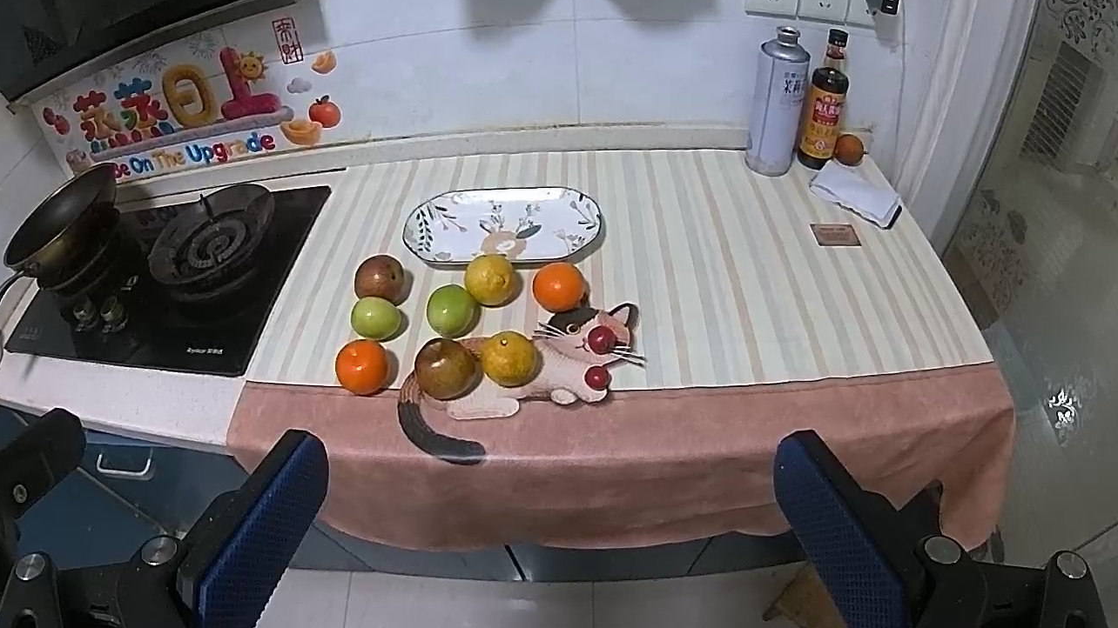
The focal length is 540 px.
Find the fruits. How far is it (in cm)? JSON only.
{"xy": [459, 325], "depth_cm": 62.0}
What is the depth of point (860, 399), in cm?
53.1
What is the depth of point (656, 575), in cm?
105.5
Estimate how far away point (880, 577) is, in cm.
6.5
